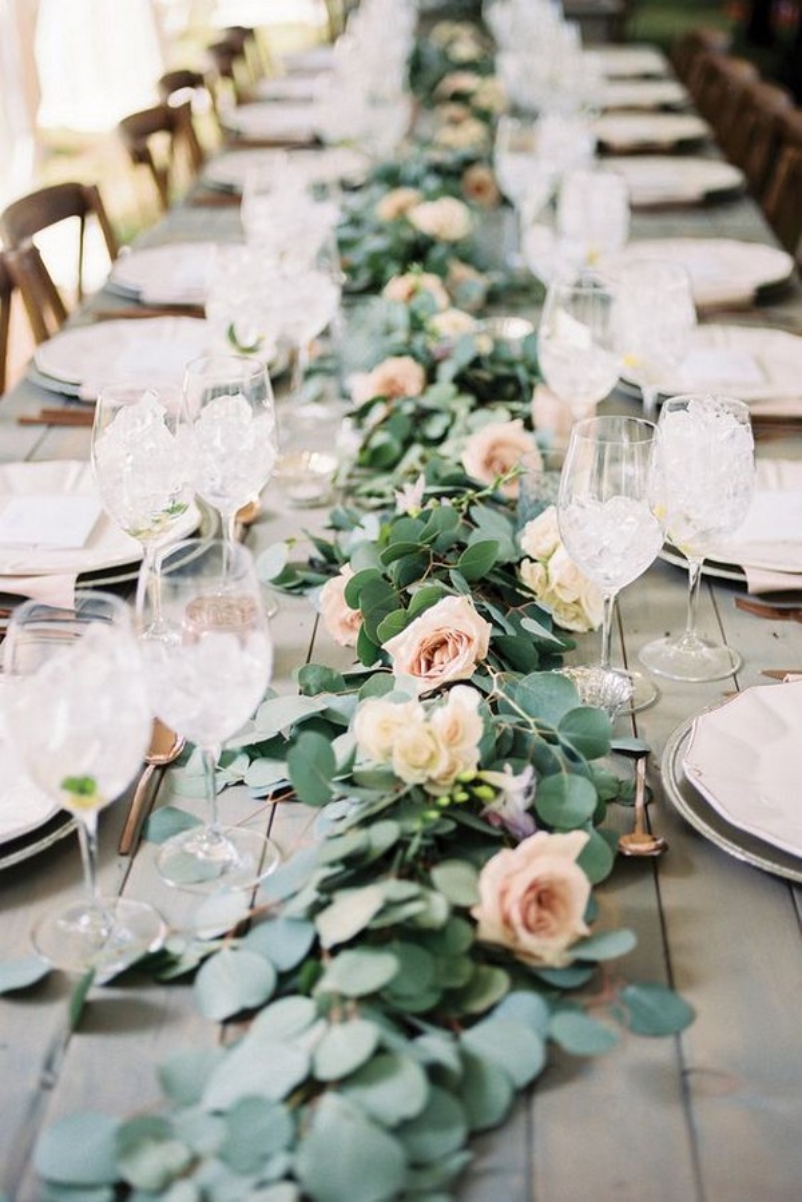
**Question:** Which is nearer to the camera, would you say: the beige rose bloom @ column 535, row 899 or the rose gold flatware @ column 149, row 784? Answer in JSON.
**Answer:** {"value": "beige rose bloom"}

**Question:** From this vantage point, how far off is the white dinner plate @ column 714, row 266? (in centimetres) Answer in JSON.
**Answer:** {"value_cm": 288.3}

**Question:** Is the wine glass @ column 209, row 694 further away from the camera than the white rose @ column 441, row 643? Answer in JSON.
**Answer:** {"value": false}

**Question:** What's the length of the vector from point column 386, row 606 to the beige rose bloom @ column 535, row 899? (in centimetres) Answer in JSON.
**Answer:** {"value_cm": 37.2}

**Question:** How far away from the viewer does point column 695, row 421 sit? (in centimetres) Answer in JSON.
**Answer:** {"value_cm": 169.5}

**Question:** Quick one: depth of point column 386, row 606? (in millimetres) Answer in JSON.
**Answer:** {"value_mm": 1675}

